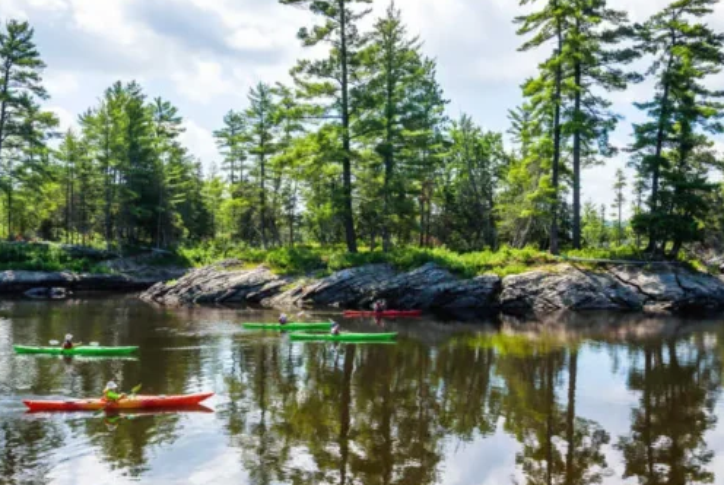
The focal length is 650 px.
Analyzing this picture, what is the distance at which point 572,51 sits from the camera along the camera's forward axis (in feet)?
142

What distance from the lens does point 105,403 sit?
17.5 metres

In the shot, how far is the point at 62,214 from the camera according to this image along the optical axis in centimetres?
7802

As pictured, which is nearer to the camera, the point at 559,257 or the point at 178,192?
the point at 559,257

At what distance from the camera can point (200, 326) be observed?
1343 inches

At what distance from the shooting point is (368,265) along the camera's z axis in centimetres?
4445

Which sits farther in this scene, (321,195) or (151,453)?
(321,195)

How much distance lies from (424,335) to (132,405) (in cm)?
1697

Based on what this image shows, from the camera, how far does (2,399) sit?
18292mm

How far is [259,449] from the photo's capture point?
14.6 meters

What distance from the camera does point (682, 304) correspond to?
41150mm

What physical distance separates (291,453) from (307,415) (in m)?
3.18

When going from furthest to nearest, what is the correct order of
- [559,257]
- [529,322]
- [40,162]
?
[40,162]
[559,257]
[529,322]

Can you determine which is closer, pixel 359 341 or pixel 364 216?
pixel 359 341

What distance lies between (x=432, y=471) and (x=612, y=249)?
3735 centimetres

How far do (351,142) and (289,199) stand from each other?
19990 millimetres

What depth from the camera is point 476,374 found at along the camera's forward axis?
2261 cm

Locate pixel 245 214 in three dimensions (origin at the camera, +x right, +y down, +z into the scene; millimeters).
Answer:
(-12478, -3002, 69110)

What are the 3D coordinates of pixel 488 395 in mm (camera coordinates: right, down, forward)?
(3853, 4687, 19788)

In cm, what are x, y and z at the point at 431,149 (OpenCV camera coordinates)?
(529, -709, 5091)

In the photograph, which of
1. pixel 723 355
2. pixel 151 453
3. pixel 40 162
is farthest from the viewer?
pixel 40 162

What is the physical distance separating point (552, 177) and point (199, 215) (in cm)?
4159

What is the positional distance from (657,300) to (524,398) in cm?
2601
